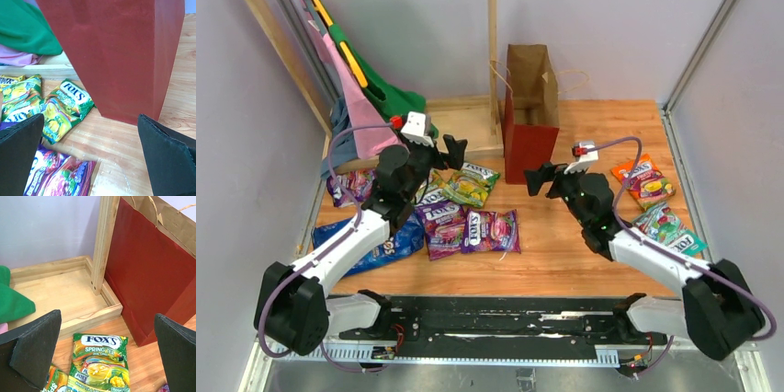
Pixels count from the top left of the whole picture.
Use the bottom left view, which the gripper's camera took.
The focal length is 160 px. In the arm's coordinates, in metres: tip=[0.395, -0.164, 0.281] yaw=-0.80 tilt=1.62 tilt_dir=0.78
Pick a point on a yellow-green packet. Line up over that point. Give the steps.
Yellow-green packet: at (99, 359)
Spot straight below the gripper: (91, 383)
Error right in the image ≈ 0.013 m
Error up in the image ≈ 0.047 m
Image right, in the arm's axes = (cos(yaw), sin(yaw)) = (cos(-0.80), sin(-0.80)) = (0.697, -0.717)
Image up, in the arm's axes = (-sin(yaw), cos(yaw)) = (0.717, 0.697)
Move = error right × image right + error up × image up = 0.013 × (0.697, -0.717) + 0.047 × (0.717, 0.697) = (0.043, 0.023) m
Goal = tip + move = (0.395, -0.164) + (0.043, 0.023) = (0.438, -0.141) m
Distance to move = √(0.043² + 0.023²) = 0.049 m
Lined up to begin with (within 0.02 m)? 0.049 ≥ 0.02, so no
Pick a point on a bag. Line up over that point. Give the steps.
Bag: at (158, 273)
Spot straight below the gripper: (91, 383)
Error right in the image ≈ 0.098 m
Error up in the image ≈ 0.140 m
Image right, in the arm's axes = (cos(yaw), sin(yaw)) = (cos(-0.80), sin(-0.80)) = (0.697, -0.717)
Image up, in the arm's axes = (-sin(yaw), cos(yaw)) = (0.717, 0.697)
Move = error right × image right + error up × image up = 0.098 × (0.697, -0.717) + 0.140 × (0.717, 0.697) = (0.169, 0.027) m
Goal = tip + move = (0.395, -0.164) + (0.169, 0.027) = (0.564, -0.137) m
Distance to move = √(0.169² + 0.027²) = 0.171 m
Lined up to begin with (within 0.02 m)? 0.171 ≥ 0.02, so no
